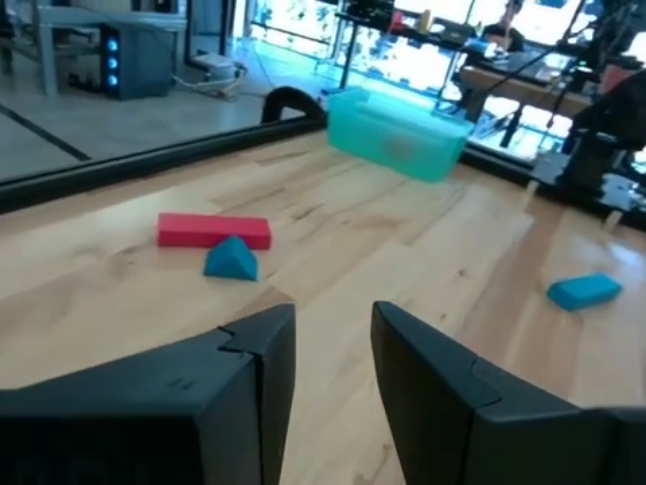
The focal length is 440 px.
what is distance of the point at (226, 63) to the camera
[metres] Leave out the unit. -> 4.382
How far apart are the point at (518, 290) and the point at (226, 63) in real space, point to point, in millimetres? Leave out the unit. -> 4542
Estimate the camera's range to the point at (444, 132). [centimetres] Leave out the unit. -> 57.6
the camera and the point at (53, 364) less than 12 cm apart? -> no
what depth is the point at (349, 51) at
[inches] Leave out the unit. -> 181.6
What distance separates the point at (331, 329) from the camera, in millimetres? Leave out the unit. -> 302
